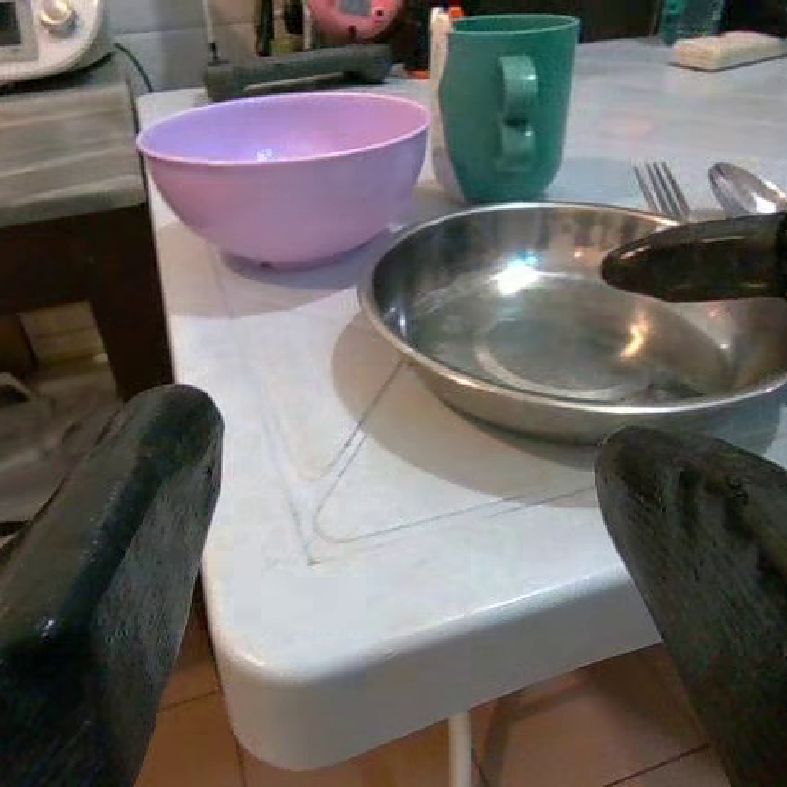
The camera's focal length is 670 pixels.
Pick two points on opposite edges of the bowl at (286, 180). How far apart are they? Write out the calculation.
Real span ≈ 12.1 cm
Endpoints: (158, 187), (419, 173)
Span in pixels = √((419 − 158)² + (187 − 173)²) = 261 px
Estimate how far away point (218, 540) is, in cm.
19.0
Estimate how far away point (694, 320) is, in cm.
25.8
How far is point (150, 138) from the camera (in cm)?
32.8
